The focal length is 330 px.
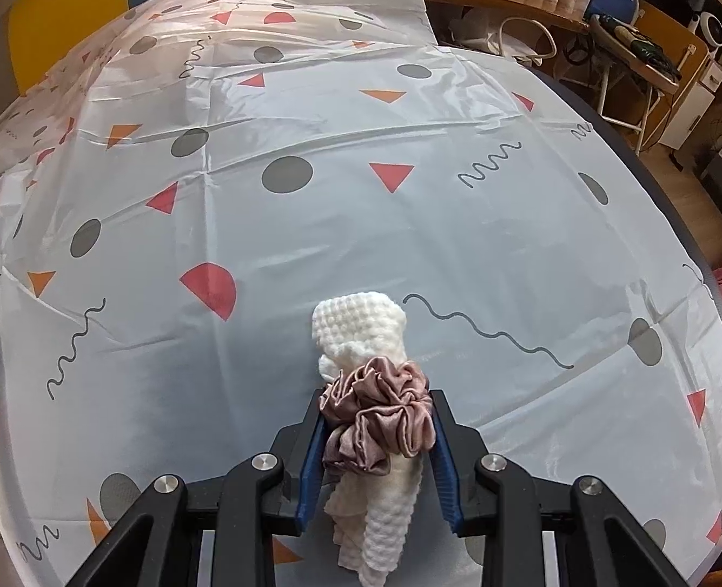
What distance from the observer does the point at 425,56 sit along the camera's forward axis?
26.7 centimetres

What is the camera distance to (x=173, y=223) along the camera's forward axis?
0.568 ft

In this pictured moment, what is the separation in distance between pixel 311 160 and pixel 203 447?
6.61 inches

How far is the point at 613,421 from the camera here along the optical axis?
0.12 metres

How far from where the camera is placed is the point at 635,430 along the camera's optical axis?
11.8 cm

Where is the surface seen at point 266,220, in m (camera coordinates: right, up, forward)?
(-0.051, 0.040, 0.173)

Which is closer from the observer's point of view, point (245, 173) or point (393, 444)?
point (393, 444)

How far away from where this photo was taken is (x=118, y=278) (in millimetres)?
157

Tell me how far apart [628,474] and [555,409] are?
62 millimetres

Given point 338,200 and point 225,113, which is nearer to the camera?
point 338,200

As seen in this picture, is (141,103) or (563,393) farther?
(141,103)

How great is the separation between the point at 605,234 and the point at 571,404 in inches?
4.83

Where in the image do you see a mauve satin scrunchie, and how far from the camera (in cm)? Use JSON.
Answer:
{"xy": [380, 420], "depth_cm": 9.2}

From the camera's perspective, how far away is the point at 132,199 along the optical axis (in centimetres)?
18.3

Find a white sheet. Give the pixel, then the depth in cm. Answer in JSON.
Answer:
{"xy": [439, 236], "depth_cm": 16.9}

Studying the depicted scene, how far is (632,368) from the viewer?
13.4 cm

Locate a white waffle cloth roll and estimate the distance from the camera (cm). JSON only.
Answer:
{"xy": [369, 344], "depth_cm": 11.3}

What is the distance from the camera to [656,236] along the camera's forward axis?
18.0 centimetres

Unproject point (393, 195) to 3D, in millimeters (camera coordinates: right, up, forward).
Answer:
(18, 55, 181)

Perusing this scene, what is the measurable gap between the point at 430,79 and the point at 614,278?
8.65 inches
